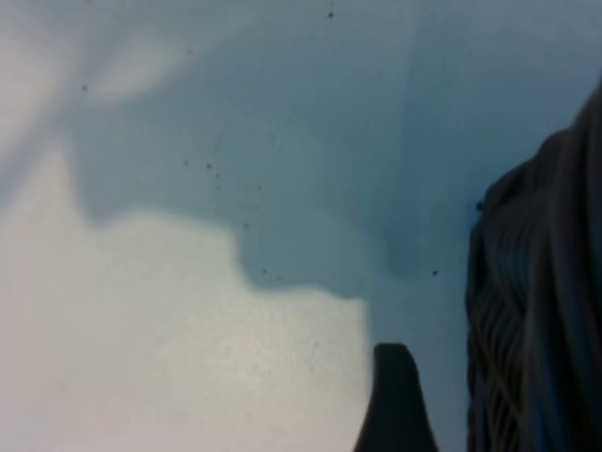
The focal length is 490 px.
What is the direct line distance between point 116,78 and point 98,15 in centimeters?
1.5 cm.
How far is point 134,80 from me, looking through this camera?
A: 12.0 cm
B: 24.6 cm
A
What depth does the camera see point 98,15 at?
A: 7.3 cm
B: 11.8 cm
B
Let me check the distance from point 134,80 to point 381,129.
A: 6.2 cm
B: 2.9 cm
A
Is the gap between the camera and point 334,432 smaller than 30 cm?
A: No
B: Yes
B
